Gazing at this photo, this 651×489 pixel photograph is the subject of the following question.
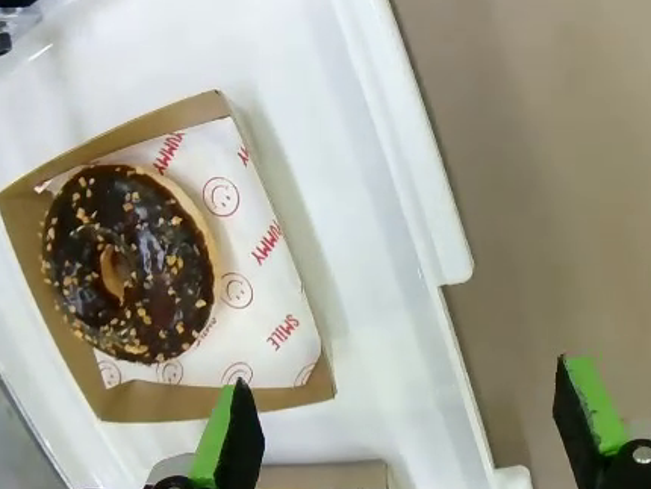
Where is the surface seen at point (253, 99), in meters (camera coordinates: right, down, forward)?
(-0.028, -0.056, 0.207)

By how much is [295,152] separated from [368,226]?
0.041 m

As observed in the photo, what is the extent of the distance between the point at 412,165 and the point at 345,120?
1.20 inches

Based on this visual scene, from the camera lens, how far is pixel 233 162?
0.215 m

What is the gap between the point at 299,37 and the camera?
0.642 ft

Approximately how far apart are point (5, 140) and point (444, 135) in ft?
0.663

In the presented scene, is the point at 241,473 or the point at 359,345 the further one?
the point at 359,345

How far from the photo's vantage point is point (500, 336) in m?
0.231

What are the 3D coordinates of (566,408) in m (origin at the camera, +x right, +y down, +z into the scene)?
(0.058, 0.040, 0.120)

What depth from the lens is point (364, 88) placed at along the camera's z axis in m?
0.196

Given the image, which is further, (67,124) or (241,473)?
(67,124)

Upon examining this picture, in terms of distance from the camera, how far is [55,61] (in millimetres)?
211

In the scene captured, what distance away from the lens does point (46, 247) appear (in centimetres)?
23.3

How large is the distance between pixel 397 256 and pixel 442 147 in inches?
1.87

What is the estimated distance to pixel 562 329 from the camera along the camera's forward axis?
0.227m

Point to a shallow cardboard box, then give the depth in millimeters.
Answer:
(130, 404), 256 millimeters

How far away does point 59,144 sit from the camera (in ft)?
0.732
